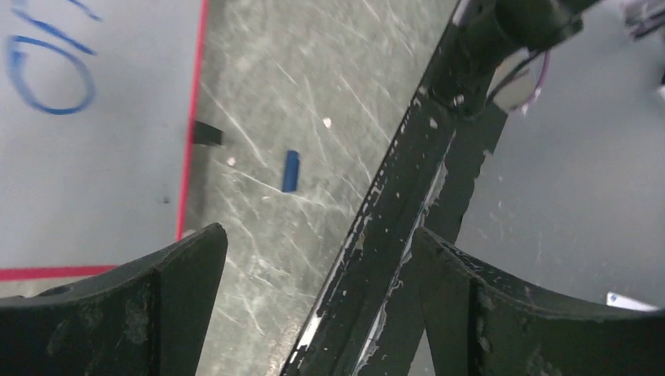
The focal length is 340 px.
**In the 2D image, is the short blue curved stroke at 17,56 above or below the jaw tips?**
above

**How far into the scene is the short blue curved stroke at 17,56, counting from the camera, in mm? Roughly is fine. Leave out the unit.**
167

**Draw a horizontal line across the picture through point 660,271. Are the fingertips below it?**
no

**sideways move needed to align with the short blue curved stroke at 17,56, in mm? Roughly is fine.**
151 to the left

